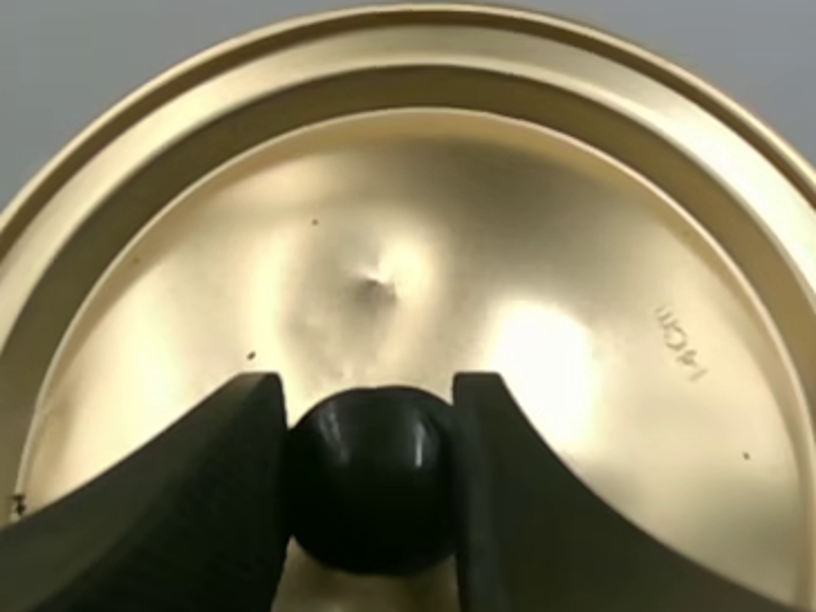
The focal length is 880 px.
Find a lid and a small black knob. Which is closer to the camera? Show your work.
Lid: at (406, 191), depth ≈ 15.3 cm
Small black knob: at (366, 458), depth ≈ 11.5 cm
Compare the depths: 11.5 < 15.3
Closer: small black knob
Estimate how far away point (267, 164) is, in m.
0.155
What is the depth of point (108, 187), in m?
0.147
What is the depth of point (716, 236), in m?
0.146
